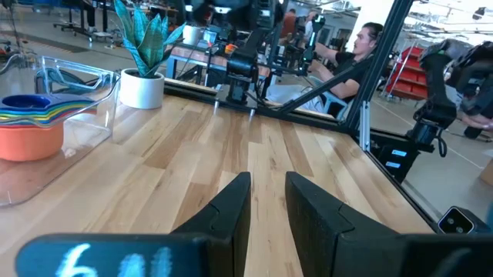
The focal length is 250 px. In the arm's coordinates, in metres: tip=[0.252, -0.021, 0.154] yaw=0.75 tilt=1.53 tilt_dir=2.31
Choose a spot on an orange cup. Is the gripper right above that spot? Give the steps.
Orange cup: pixel (31, 143)
Going straight down, the gripper lands: below the image
Error right in the image ~ -0.275 m
Error up in the image ~ 0.205 m
Image right, in the arm's axes = (cos(yaw), sin(yaw)) = (cos(0.75), sin(0.75)) = (0.732, 0.682)
Image up, in the arm's axes = (-sin(yaw), cos(yaw)) = (-0.682, 0.732)
Move = error right * image right + error up * image up = -0.275 * (0.732, 0.682) + 0.205 * (-0.682, 0.732) = (-0.341, -0.037) m
New position = tip + move = (0.252, -0.021) + (-0.341, -0.037) = (-0.089, -0.058) m
Length of the move = sqrt((-0.341)**2 + (-0.037)**2) = 0.343 m
Lined up (within 0.02 m)? 0.343 >= 0.02, so no
